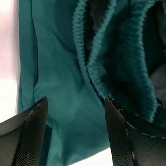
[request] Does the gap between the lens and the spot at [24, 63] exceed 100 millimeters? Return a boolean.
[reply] true
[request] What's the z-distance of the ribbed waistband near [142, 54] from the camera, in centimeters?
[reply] Its depth is about 18.2 centimeters.
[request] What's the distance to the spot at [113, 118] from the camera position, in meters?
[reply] Roughly 0.110 meters from the viewpoint.
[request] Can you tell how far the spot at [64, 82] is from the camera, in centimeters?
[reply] Maybe 20.2 centimeters.
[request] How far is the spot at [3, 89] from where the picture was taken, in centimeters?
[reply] The camera is 16.7 centimeters from the spot at [3, 89].
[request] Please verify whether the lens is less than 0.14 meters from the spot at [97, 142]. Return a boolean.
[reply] false
